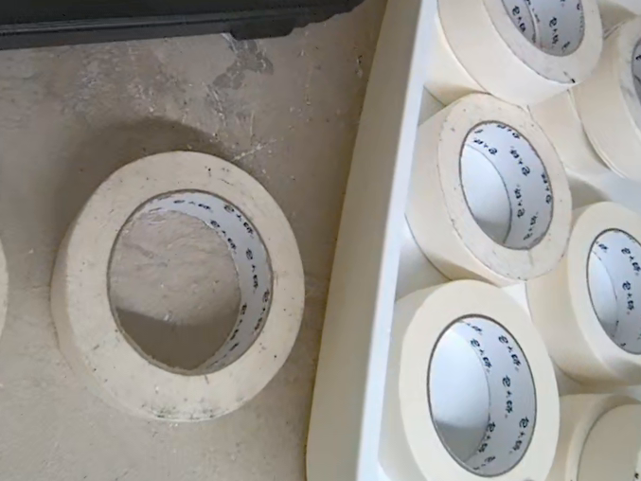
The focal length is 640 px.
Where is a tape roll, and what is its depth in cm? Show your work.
Pixel: (193, 186)
Opposite edges: (52, 286), (303, 286)
Apparent size = 303 - 52 = 251 px
True size ≈ 11.7 cm
Depth = focal length * true size / apparent size = 640 * 11.7 / 251 = 29.8 cm
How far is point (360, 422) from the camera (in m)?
0.258
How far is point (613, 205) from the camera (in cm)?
45.7
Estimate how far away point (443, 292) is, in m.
0.360
